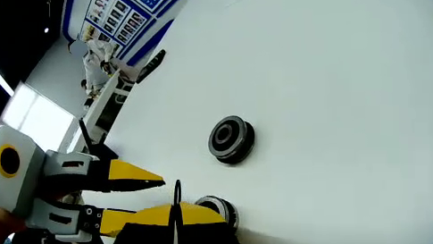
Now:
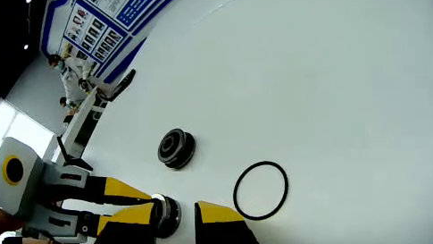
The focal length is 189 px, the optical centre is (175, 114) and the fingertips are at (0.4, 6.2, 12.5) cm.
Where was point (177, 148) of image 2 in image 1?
[237, 140]
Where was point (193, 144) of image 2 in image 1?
[253, 135]
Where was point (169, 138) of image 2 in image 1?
[224, 126]
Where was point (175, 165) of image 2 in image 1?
[231, 160]
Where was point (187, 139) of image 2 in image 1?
[248, 130]
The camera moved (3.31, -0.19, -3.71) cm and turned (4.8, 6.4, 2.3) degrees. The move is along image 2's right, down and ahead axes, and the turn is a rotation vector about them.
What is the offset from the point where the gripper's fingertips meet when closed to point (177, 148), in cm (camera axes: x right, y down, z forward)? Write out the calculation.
Match in image 1: (237, 140)
Lens distortion: small
With the camera's turn undone = (237, 140) rotated by (-4.8, -6.4, -2.3) degrees = (216, 153)
Disparity in x = 216 - 177 = 39 px
Pixels from centre = 216 - 175 = 41 px
Depth = (focal length × move right - pixels from centre × move ahead) / disparity = (189 × 3.31 - 41 × (-3.71)) / 39 = (625.59 - (-152.11)) / 39 = 777.7 / 39 = 19.9 cm
Right of the camera = (x - centre x) × depth / focal length = (177 - 175) × 19.9 / 189 = 0.2 cm
Down from the camera = (y - centre y) × depth / focal length = (148 - 114) × 19.9 / 189 = 3.6 cm
Offset = (right, down, depth) - fingertips = (0.2, 3.6, 19.9) - (0.4, 6.2, 12.5) = (-0.2, -2.6, 7.4) cm
Between the fingers? no
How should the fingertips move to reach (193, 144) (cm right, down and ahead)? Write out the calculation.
Match in image 1: (253, 135)
Lens distortion: too large to triangulate
Depth by eye ≈ 19.6 cm
Right of the camera = (x - centre x) × depth / focal length = (193 - 175) × 19.6 / 189 = 1.9 cm
Down from the camera = (y - centre y) × depth / focal length = (144 - 114) × 19.6 / 189 = 3.1 cm
Offset = (right, down, depth) - fingertips = (1.9, 3.1, 19.6) - (0.4, 6.2, 12.5) = (1.5, -3.1, 7.1) cm
Between the fingers? no
